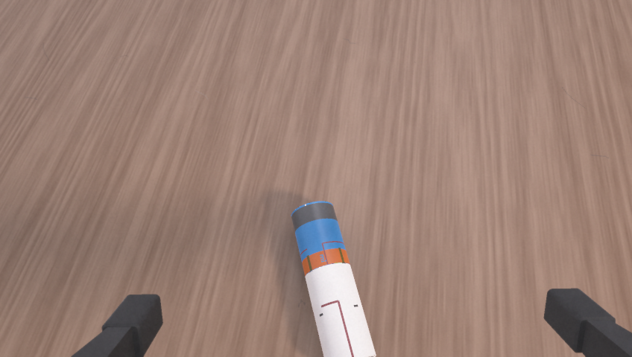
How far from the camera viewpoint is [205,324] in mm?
193

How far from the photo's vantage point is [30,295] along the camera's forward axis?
0.203m

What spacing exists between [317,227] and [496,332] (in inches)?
3.57

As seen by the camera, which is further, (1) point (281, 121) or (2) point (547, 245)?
(1) point (281, 121)

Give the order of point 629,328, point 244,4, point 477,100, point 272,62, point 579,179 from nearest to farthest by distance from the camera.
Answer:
point 629,328 < point 579,179 < point 477,100 < point 272,62 < point 244,4

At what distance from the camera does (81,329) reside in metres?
0.195

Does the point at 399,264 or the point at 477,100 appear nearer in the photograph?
the point at 399,264

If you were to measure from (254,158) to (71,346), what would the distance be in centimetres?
12.3

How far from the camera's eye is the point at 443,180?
0.222 m

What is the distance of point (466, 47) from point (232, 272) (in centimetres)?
19.4

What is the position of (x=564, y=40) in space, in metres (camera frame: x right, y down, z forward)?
(0.154, -0.086, 0.263)

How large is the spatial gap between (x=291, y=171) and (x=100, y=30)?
175 millimetres

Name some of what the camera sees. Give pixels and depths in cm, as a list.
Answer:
- battery (331, 282): 17.8 cm

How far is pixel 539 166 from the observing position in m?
0.223

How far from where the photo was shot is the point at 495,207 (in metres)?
0.213

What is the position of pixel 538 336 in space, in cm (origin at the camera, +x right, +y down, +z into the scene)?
(9.6, 6.9, 18.4)

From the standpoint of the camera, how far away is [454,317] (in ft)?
0.621

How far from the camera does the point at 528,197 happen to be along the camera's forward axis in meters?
0.215
